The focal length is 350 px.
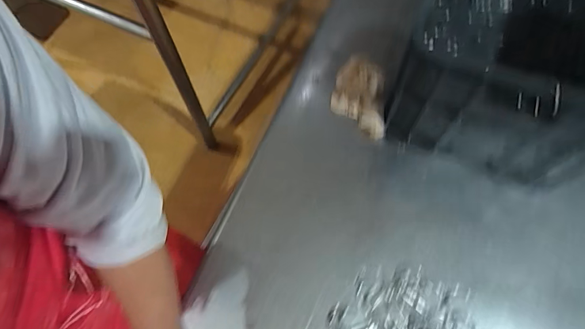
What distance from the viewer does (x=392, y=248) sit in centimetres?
60.1

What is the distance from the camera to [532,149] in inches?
22.44

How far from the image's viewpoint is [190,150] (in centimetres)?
146.2

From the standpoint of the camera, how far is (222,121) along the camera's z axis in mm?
1590

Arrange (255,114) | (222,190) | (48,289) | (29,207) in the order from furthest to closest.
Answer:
(255,114) > (222,190) > (48,289) > (29,207)

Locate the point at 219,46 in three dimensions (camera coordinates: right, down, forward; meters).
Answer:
(-0.364, -0.586, 1.738)

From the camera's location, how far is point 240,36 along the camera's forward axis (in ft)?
5.749

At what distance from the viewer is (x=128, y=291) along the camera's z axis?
403 mm

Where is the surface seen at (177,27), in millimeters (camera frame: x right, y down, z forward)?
(-572, -679, 1736)

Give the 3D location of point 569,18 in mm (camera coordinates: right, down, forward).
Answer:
(640, -337, 807)

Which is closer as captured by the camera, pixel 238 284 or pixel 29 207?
pixel 29 207

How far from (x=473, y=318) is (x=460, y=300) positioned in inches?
1.29

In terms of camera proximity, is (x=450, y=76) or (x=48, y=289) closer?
(x=48, y=289)

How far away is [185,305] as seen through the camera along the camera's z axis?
1.917ft

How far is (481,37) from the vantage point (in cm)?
78.2

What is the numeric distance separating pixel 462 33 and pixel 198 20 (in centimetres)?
136.0

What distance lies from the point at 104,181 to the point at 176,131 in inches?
48.31

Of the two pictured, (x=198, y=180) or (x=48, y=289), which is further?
(x=198, y=180)

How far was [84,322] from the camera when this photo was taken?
410 millimetres

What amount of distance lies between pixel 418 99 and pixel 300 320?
0.416 metres

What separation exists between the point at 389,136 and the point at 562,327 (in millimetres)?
435

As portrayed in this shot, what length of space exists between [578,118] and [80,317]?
68.7 centimetres

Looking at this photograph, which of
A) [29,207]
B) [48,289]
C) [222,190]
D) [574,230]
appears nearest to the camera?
[29,207]
